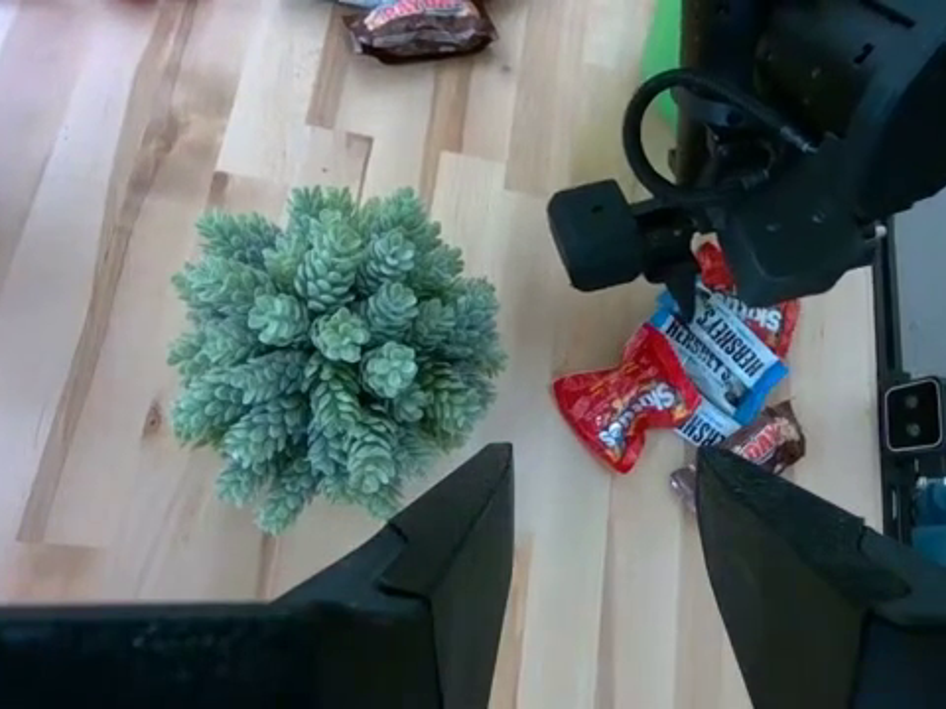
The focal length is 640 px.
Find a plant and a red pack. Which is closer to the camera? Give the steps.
Plant: at (336, 357), depth ≈ 24.0 cm
Red pack: at (637, 396), depth ≈ 37.8 cm
Compare the depths: 24.0 < 37.8
Closer to the camera: plant
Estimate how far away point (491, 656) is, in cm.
8.7
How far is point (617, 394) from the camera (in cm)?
38.0
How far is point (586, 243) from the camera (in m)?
0.311
